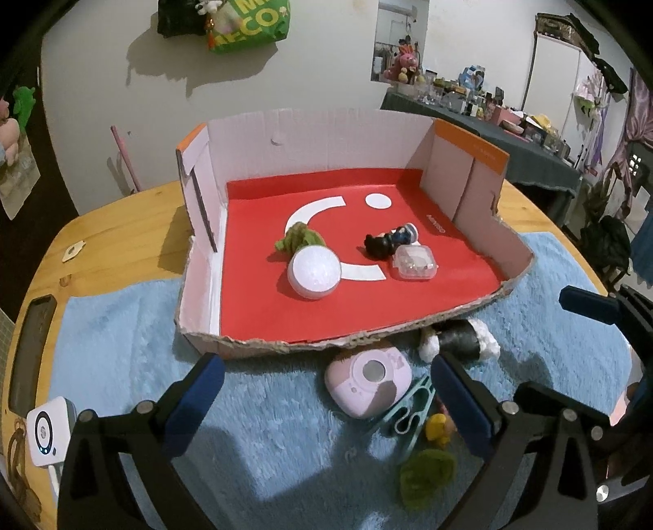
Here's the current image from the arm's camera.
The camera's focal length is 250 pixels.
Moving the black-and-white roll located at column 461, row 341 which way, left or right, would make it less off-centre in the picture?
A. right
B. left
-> B
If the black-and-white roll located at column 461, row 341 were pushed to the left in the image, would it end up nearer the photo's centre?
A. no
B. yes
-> B
